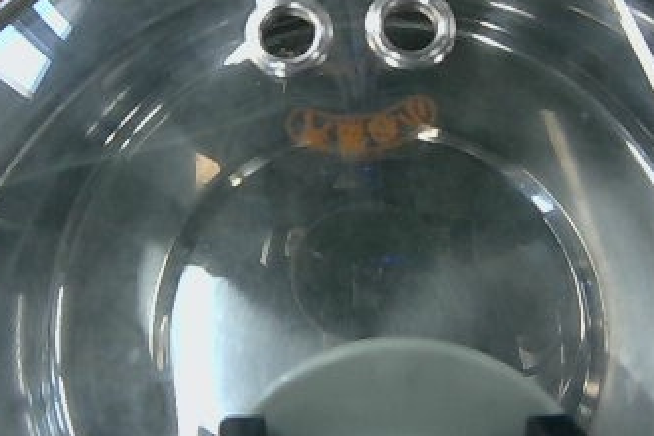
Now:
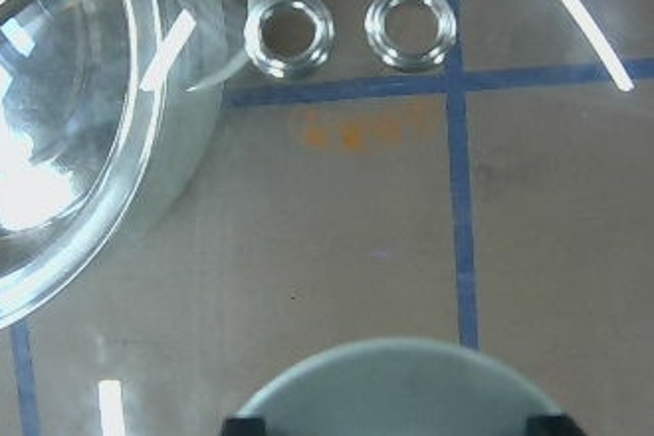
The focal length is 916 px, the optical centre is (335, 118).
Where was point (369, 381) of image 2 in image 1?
moved
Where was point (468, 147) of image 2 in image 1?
out of view
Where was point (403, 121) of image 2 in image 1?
out of view
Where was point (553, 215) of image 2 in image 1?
out of view
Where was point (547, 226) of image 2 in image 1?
out of view
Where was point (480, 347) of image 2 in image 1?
out of view
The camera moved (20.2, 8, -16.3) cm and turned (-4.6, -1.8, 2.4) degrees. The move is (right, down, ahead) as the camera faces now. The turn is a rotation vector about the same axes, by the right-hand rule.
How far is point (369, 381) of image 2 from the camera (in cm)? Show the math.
In image 1: it moved, so can't triangulate
Depth by eye ≈ 14.9 cm
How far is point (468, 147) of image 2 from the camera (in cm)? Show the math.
In image 1: out of view, so can't triangulate
Depth by eye ≈ 45.8 cm
